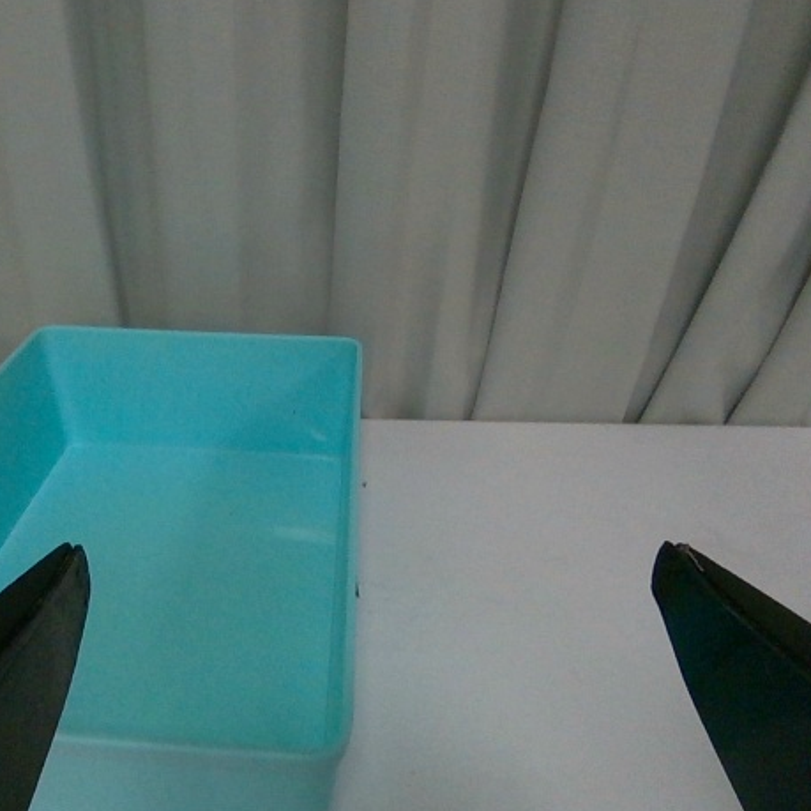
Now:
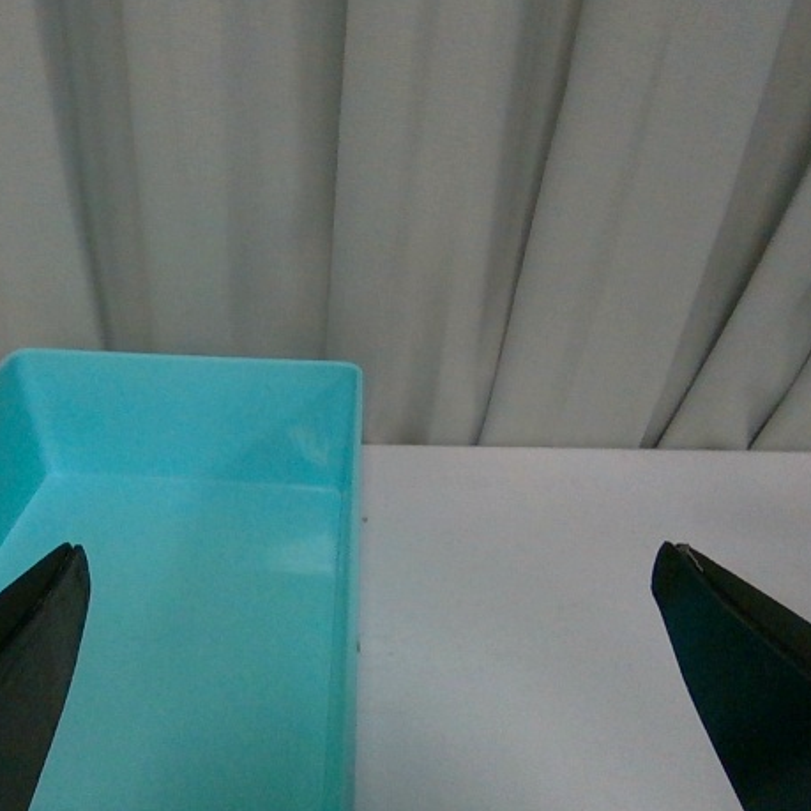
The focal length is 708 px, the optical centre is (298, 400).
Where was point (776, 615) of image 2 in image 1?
on the gripper
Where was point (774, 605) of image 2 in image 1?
on the gripper
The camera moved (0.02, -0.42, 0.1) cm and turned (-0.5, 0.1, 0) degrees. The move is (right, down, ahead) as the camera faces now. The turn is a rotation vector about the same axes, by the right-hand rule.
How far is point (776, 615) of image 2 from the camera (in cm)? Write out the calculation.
Match in image 1: it moves with the camera, so can't triangulate
Depth by eye ≈ 8.3 cm
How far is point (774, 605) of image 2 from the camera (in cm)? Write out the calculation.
Match in image 1: it moves with the camera, so can't triangulate
Depth by eye ≈ 8.5 cm
